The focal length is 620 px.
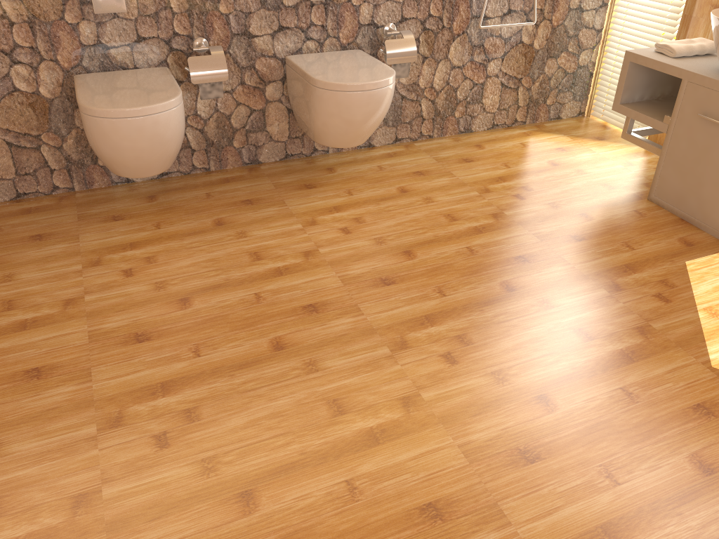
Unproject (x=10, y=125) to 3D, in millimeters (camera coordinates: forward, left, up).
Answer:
(2500, 1403, 577)

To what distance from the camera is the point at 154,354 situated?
6.08 ft

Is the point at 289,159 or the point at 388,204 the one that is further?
the point at 289,159

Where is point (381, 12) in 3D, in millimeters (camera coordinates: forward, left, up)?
(2863, -102, 1180)

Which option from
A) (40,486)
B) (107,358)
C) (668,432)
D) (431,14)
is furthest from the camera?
(431,14)

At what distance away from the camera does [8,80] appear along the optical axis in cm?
242

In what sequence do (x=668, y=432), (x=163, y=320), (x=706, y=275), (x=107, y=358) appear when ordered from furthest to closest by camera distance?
1. (x=706, y=275)
2. (x=163, y=320)
3. (x=107, y=358)
4. (x=668, y=432)

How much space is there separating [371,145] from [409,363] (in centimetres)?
165

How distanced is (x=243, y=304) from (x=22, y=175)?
1.27 m

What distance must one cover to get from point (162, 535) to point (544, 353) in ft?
3.82

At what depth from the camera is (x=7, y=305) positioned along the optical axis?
2045mm

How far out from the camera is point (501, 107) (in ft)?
11.1

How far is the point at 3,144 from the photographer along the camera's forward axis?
2523 millimetres

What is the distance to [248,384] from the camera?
1.75m

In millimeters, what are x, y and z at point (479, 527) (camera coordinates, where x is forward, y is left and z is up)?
(1379, -265, -571)

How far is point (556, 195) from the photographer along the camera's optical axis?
2.79 m

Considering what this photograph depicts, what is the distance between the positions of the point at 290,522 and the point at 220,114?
1.96 metres

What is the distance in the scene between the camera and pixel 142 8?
8.11 feet

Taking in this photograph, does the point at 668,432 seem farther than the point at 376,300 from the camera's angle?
No

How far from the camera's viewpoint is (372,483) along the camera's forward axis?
147cm

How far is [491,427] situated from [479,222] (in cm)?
113

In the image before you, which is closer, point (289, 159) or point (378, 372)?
point (378, 372)

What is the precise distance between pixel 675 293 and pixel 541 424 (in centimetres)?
87
